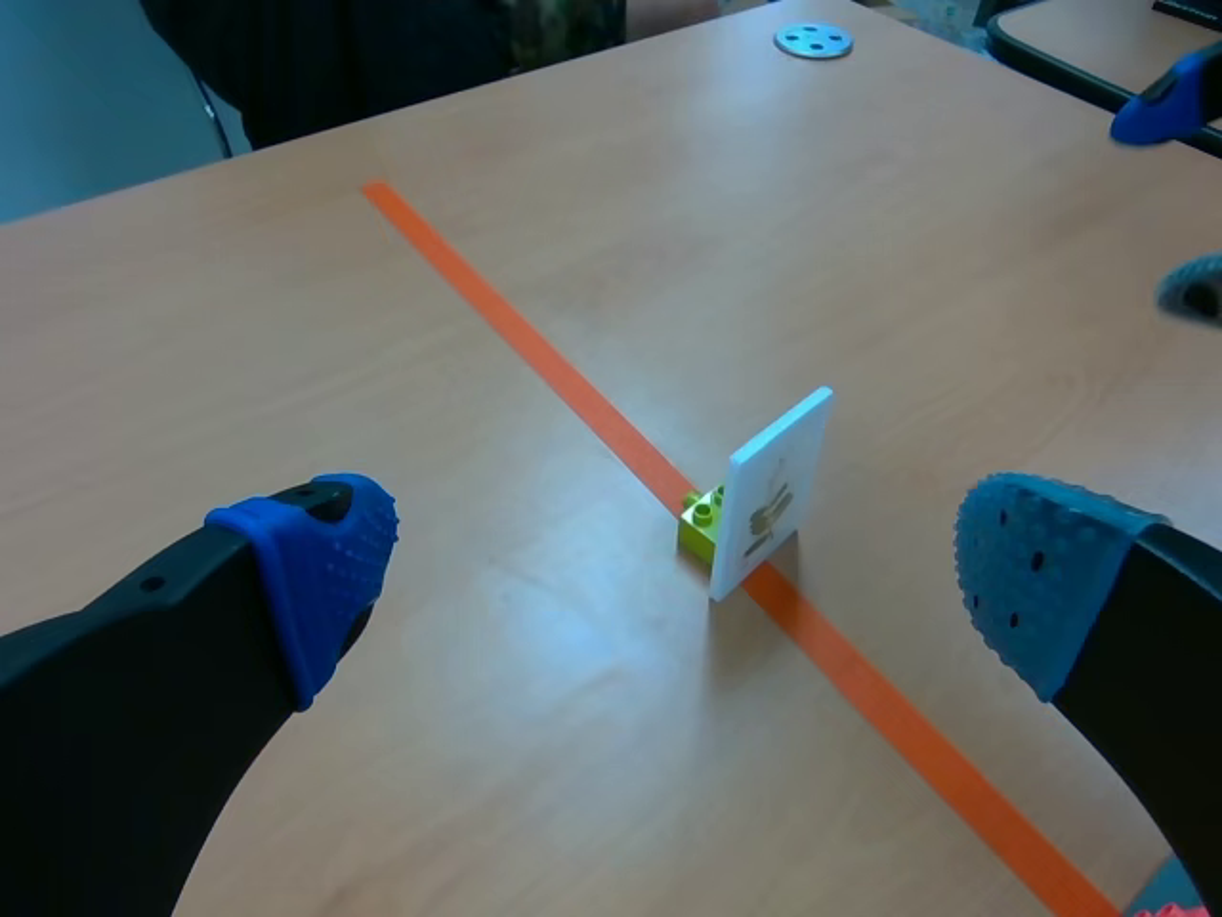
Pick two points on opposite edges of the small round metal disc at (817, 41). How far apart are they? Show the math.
True span ≈ 6.8 cm
Edges: (776, 41), (852, 41)
Span in pixels = 852 - 776 = 76 px
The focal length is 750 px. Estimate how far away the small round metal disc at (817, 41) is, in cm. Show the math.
Depth = focal length × true span / span in pixels = 750 × 6.8 / 76 = 67.1 cm
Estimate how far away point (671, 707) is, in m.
0.303
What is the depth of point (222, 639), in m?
0.081
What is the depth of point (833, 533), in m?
0.355
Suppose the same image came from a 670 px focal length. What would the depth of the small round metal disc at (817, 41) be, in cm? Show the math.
Depth = focal length × true span / span in pixels = 670 × 6.8 / 76 = 59.9 cm
